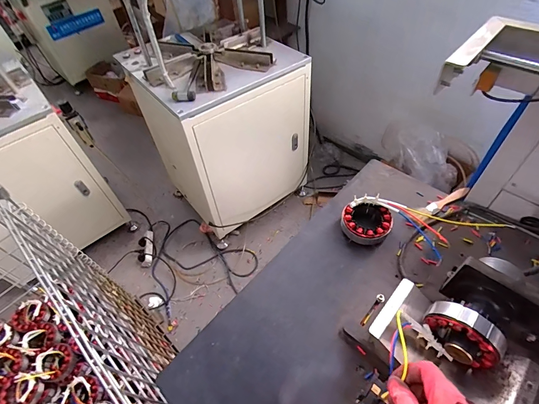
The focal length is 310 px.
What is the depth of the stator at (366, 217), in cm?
57.0
